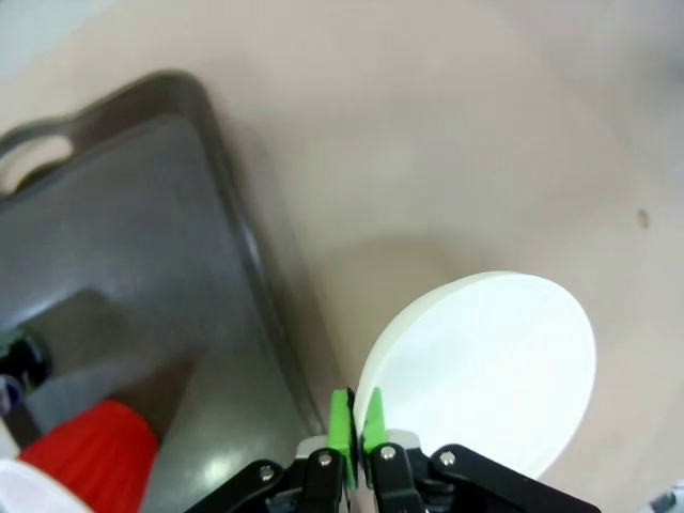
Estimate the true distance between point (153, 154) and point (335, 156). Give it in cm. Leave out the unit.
10.6
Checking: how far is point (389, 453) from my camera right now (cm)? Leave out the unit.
10.2
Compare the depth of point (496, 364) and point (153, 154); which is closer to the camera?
point (496, 364)
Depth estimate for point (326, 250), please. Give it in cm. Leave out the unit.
21.8
